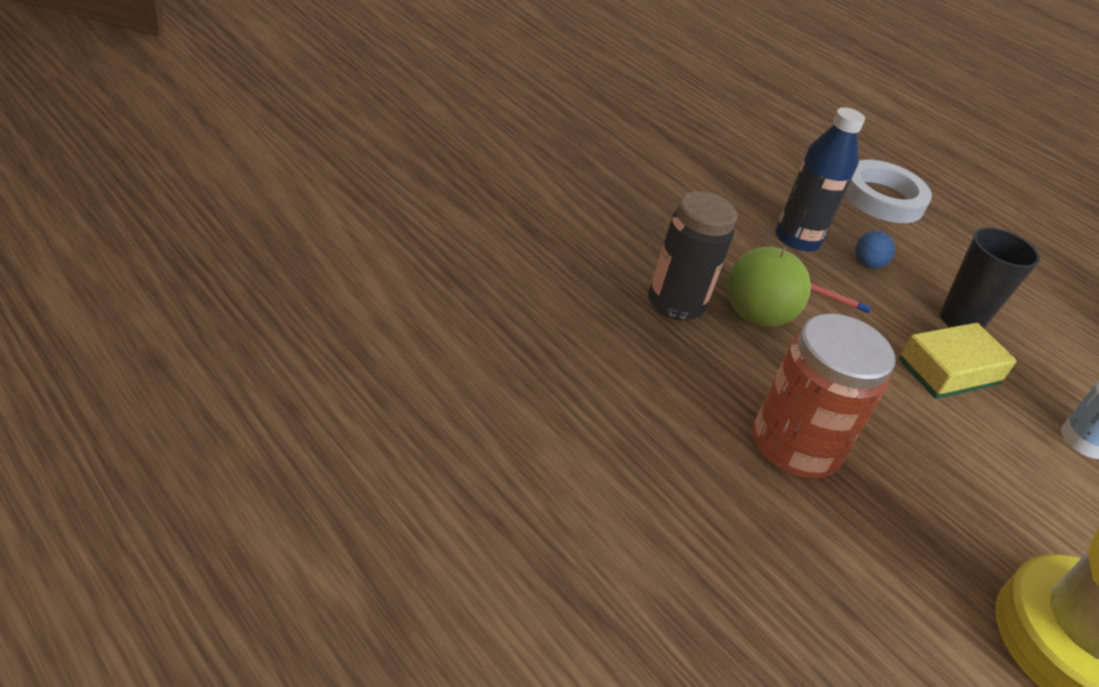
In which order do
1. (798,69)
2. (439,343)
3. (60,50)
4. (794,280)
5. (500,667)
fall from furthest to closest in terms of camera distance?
(798,69)
(60,50)
(794,280)
(439,343)
(500,667)

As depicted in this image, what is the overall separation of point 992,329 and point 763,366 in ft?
0.997

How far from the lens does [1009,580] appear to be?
733mm

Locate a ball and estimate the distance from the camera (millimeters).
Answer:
(875, 249), 1038 millimeters

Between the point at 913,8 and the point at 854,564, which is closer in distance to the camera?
the point at 854,564

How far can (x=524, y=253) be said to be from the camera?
38.23 inches

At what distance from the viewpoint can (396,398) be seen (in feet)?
2.580

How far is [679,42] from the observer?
1.454 metres

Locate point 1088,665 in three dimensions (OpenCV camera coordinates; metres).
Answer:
(0.385, 0.230, 0.665)

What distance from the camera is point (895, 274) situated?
1068 mm

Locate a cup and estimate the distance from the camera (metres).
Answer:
(987, 276), 0.949 metres

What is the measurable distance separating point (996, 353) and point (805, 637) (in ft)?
1.350

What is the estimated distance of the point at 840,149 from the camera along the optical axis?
0.991m

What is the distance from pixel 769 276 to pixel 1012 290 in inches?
10.67

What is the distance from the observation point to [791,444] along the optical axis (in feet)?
2.553

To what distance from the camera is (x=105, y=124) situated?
101.2 centimetres

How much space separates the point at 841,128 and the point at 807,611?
20.74 inches

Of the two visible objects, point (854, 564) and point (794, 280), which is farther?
point (794, 280)

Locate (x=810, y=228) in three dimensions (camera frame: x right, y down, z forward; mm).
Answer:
(294, -129, 1049)
